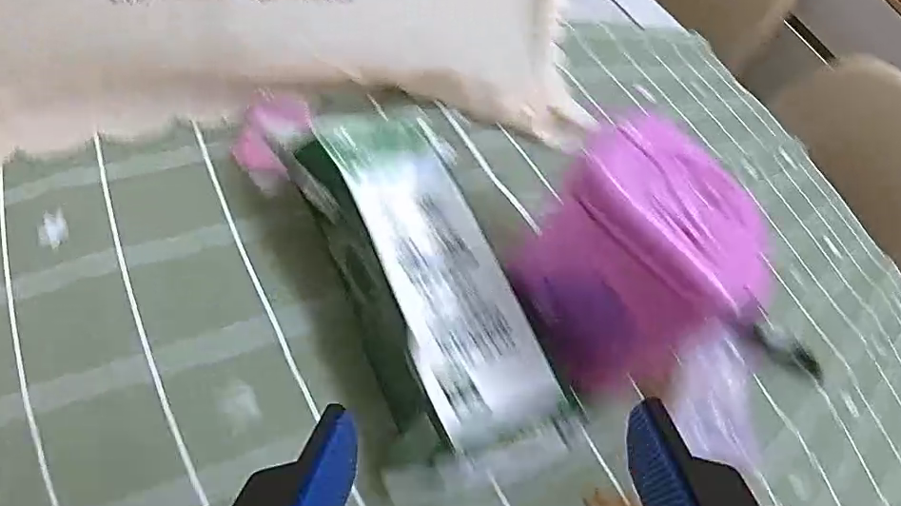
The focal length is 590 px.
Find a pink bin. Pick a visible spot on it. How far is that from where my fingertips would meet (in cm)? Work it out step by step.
Where the fingertips would meet: pixel (489, 427), depth ~ 13.1 cm
Pink bin: pixel (650, 245), depth ~ 18.8 cm
Forward = object depth - fingertip depth = 18.8 - 13.1 = 5.7 cm
Right of the fingertips ~ 5.3 cm
Down from the fingertips ~ -4.4 cm
Straight-line distance = sqrt(forward**2 + right**2 + down**2) = sqrt(5.7**2 + 5.3**2 + (-4.4)**2) = 8.9 cm
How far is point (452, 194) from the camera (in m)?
0.243
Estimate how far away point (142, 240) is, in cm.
20.5
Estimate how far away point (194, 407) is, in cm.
18.1
